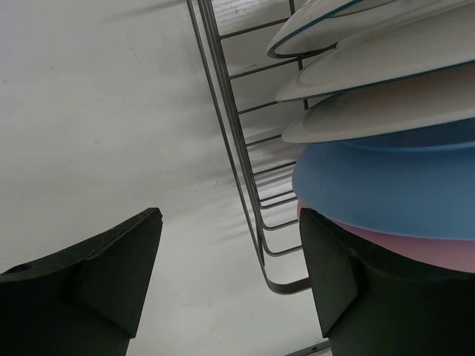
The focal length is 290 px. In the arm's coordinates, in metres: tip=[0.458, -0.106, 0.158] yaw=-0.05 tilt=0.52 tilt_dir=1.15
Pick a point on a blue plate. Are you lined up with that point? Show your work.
Blue plate: at (404, 183)
Where the gripper would land: (204, 142)
Gap right in the picture ≈ 0.082 m
Gap up in the picture ≈ 0.018 m (as if seen from straight overhead; perspective puts the point's pixel below the landing spot)
Picture right, in the arm's axes = (cos(yaw), sin(yaw)) = (cos(-0.05), sin(-0.05)) = (0.999, -0.050)
Picture up, in the arm's axes = (-sin(yaw), cos(yaw)) = (0.050, 0.999)
Move = gap right * picture right + gap up * picture up = 0.082 * (0.999, -0.050) + 0.018 * (0.050, 0.999) = (0.083, 0.014) m
Goal = tip + move = (0.458, -0.106) + (0.083, 0.014) = (0.541, -0.092) m
Length of the move = sqrt(0.083^2 + 0.014^2) = 0.084 m
Lined up (within 0.02 m)? 0.084 >= 0.02, so no
